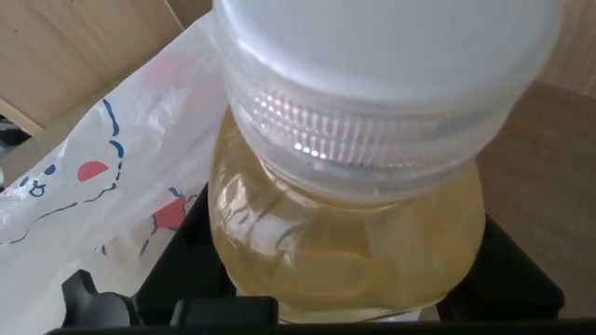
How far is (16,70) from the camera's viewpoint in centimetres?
41.6

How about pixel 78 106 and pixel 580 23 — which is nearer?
pixel 580 23

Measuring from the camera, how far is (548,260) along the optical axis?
7.39 inches

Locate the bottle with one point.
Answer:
(373, 186)

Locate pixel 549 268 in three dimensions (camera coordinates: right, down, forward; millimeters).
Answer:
(153, 63, 185)

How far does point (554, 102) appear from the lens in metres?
0.254

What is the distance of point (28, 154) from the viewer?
1.359 feet

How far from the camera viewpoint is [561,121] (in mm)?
243

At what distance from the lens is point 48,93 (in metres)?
0.451

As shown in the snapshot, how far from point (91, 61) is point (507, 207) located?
0.553 m

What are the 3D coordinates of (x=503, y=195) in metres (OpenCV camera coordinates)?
(0.148, 0.022, 0.220)

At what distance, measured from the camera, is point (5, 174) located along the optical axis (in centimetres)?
40.1

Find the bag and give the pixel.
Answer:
[102,177]

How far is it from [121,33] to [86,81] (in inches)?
3.65

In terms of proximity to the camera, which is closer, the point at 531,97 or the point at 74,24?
the point at 531,97

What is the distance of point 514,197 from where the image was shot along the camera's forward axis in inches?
8.53

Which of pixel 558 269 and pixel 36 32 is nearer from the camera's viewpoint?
pixel 558 269

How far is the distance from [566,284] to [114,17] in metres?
0.579

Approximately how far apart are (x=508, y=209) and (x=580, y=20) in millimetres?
137
